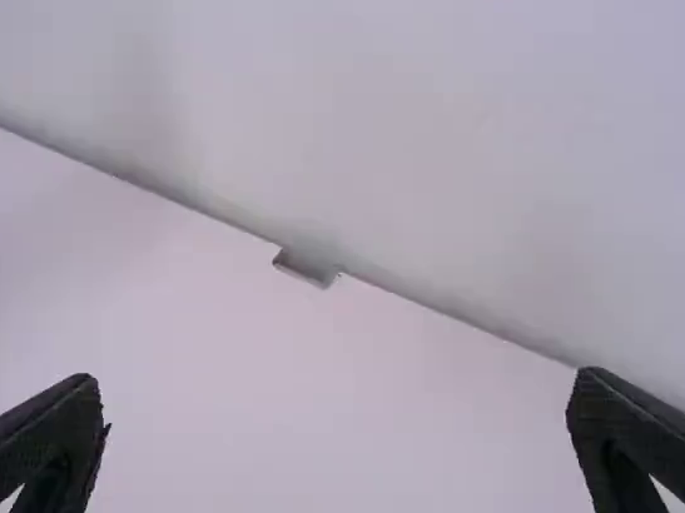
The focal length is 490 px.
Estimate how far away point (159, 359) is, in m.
0.41
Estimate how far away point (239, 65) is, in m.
0.45
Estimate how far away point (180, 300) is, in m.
0.46
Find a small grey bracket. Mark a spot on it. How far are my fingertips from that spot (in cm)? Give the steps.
Where the fingertips would meet: pixel (338, 398), depth ≈ 9.5 cm
Small grey bracket: pixel (321, 274), depth ≈ 51.1 cm
Forward = object depth − fingertip depth = 51.1 − 9.5 = 41.6 cm
Right of the fingertips ≈ -1.5 cm
Down from the fingertips ≈ 2.3 cm
Total distance = √(forward² + right² + down²) = √(41.6² + (-1.5)² + 2.3²) = 41.7 cm
